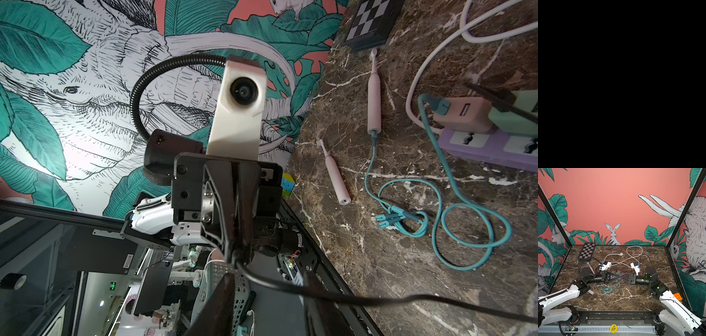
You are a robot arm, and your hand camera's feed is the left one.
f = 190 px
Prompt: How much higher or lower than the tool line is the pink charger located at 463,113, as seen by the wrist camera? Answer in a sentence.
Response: Seen from the wrist camera, the pink charger located at 463,113 sits off the gripper axis vertically, at 51 mm up.

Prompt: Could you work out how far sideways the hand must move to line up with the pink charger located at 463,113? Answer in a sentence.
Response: The side-to-side move that centers the gripper on the pink charger located at 463,113 is 209 mm to the right.

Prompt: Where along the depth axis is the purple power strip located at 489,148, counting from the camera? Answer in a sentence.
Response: As far as I can tell, the purple power strip located at 489,148 is 208 mm from the camera.

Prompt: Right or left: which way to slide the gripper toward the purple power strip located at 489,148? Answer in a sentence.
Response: To reach the purple power strip located at 489,148, the hand has to go right.

